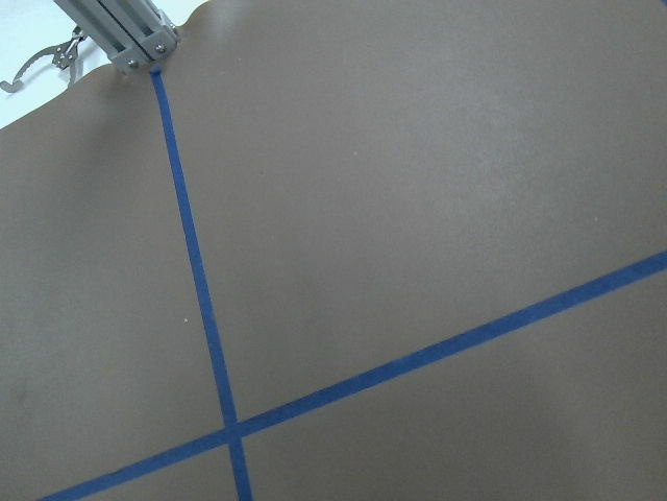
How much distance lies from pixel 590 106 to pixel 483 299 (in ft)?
0.508

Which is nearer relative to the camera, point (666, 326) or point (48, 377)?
point (666, 326)

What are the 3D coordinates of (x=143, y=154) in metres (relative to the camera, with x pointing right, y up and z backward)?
(-0.178, 0.087, -0.449)

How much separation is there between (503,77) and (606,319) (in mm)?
190

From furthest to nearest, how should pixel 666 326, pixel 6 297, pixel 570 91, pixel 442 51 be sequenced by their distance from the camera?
pixel 6 297, pixel 442 51, pixel 570 91, pixel 666 326

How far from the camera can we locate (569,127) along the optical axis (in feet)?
1.082

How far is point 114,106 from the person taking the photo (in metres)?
0.485

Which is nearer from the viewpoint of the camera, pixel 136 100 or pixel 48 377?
pixel 48 377

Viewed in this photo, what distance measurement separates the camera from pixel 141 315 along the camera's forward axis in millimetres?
384

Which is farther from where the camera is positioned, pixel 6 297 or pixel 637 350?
pixel 6 297

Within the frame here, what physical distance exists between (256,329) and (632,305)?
0.790 feet

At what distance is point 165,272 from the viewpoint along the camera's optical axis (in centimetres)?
39.2

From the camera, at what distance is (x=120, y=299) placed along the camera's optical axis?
0.397 m

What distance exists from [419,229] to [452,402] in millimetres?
117

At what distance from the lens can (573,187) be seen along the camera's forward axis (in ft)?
1.031

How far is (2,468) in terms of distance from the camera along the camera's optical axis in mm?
374

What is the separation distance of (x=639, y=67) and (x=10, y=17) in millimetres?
944

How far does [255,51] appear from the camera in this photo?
45.1cm

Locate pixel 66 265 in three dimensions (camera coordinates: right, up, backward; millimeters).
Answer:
(-239, -15, -429)

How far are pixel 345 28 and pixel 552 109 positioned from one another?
0.195 metres

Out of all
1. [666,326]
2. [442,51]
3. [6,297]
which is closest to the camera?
[666,326]

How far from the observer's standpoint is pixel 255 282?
0.363 meters

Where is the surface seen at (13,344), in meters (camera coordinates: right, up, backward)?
(-0.278, -0.083, -0.415)
